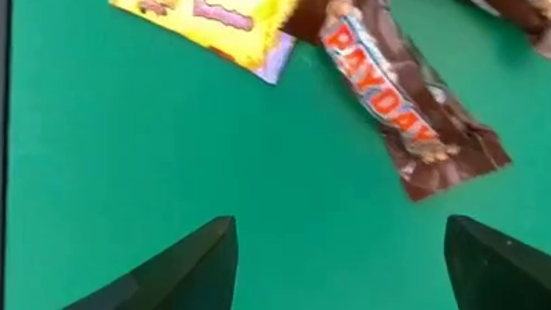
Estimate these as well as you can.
**Question:** From the camera, how far is point (x=444, y=17) in inches? Just the number.
**Answer:** 7.0

**Question:** From the camera, how far is point (x=418, y=11) in inches? Just the number.
**Answer:** 7.0

**Question:** From the camera, how far is point (x=233, y=240) in inches? Just the number.
**Answer:** 3.8

**Question:** From the camera, how far is point (x=285, y=7) in inches? Just the number.
**Answer:** 6.9

**Question:** From the camera, how far is point (x=389, y=172) in inches? Just the number.
**Answer:** 7.3

**Question:** From the camera, how far is point (x=529, y=133) in inches? Just the number.
**Answer:** 7.1

**Question:** What's the camera's distance to point (x=451, y=213) in inches? Just the number.
**Answer:** 7.3

